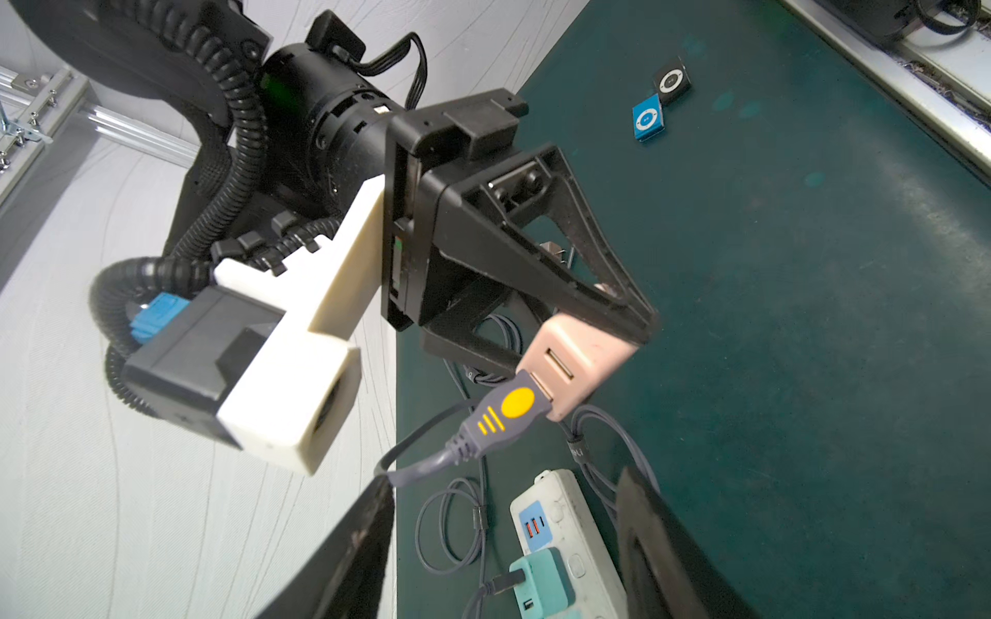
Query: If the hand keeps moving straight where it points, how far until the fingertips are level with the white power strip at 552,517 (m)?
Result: Still 0.144 m.
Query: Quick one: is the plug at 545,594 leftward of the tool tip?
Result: No
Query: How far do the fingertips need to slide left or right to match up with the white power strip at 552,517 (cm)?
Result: Roughly 5.9 cm to the right for the white power strip at 552,517.
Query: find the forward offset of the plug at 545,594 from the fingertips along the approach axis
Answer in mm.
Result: About 90 mm along the axis.
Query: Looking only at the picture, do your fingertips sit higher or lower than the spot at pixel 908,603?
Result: In the picture, the fingertips appear higher than the spot at pixel 908,603.
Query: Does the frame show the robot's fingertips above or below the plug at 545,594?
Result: The robot's fingertips appear above the plug at 545,594 in the frame.
